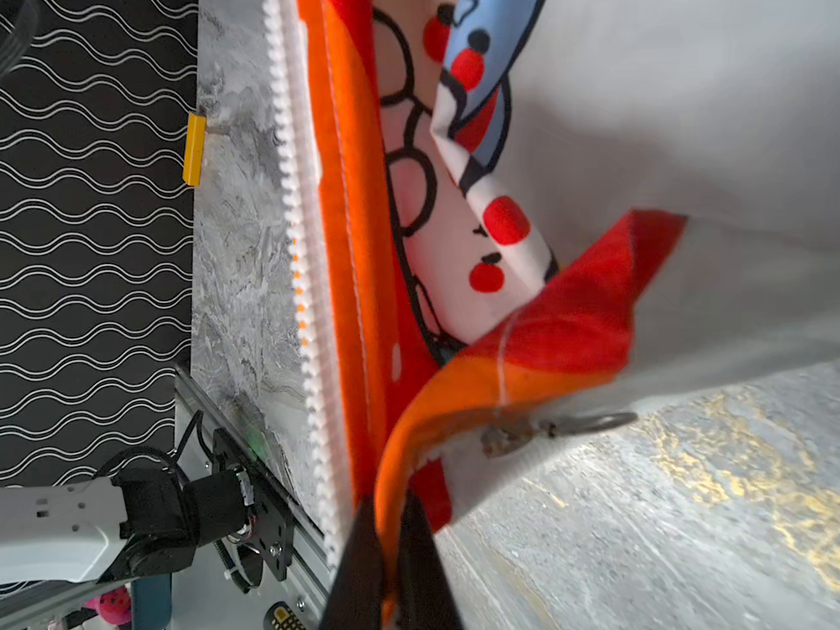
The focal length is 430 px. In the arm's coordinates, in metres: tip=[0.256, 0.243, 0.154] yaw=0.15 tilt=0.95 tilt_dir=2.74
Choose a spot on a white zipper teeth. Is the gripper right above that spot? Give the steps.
White zipper teeth: pixel (302, 147)
Spot straight below the gripper: (637, 391)
Error right in the image ≈ -0.021 m
Error up in the image ≈ 0.079 m
Image right, in the arm's axes = (cos(yaw), sin(yaw)) = (cos(0.15), sin(0.15)) = (0.989, 0.149)
Image up, in the arm's axes = (-sin(yaw), cos(yaw)) = (-0.149, 0.989)
Move = error right × image right + error up × image up = -0.021 × (0.989, 0.149) + 0.079 × (-0.149, 0.989) = (-0.033, 0.075) m
Target = tip + move = (0.256, 0.243) + (-0.033, 0.075) = (0.223, 0.318) m
Distance to move = √((-0.033)² + 0.075²) = 0.082 m
Lined up (within 0.02 m)? 0.082 ≥ 0.02, so no
